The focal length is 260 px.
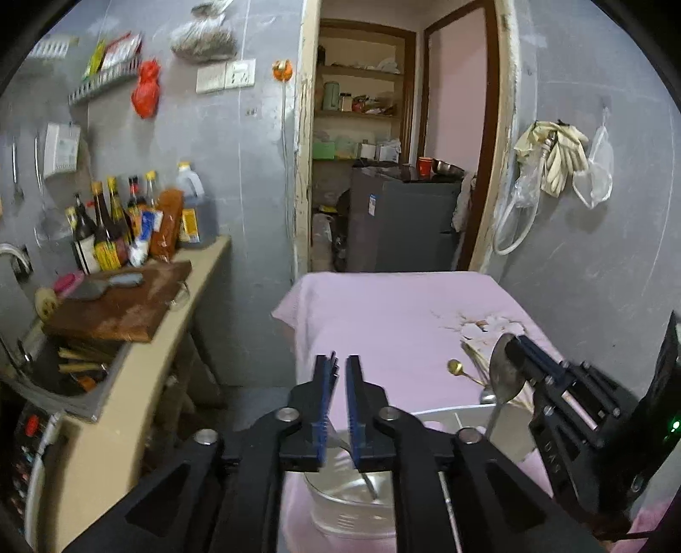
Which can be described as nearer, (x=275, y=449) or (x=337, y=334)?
(x=275, y=449)

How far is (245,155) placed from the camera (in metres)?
0.633

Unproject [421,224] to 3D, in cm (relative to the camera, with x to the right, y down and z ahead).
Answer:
(42.2, -36.1, 122.3)

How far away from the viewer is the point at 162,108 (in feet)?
1.592

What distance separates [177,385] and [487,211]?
126.6 cm

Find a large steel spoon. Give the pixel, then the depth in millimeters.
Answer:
[502,379], 169 millimeters

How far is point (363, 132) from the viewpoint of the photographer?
1770mm

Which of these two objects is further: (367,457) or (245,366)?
(245,366)

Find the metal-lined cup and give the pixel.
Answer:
[349,506]

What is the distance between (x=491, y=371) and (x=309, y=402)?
0.550ft

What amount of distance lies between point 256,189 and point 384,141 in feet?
5.226

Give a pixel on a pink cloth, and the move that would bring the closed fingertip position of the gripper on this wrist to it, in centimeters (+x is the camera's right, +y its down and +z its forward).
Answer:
[383, 315], offset (8.7, -0.1, 34.5)

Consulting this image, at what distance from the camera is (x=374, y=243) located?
127.2 centimetres

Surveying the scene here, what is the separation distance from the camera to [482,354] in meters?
0.399

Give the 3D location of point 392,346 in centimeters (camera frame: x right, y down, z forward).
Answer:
(9.1, 8.0, 41.2)

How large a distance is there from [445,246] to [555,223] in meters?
0.699

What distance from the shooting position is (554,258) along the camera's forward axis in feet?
2.188

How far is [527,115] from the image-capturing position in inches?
23.40

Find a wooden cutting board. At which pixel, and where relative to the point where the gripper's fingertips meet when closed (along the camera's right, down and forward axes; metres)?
[124, 302], offset (-0.430, -0.023, 0.272)

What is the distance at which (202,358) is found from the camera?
100.8 cm

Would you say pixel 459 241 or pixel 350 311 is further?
pixel 459 241

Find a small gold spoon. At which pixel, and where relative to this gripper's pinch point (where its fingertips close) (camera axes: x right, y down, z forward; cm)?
(458, 370), offset (19.0, 7.9, 23.5)
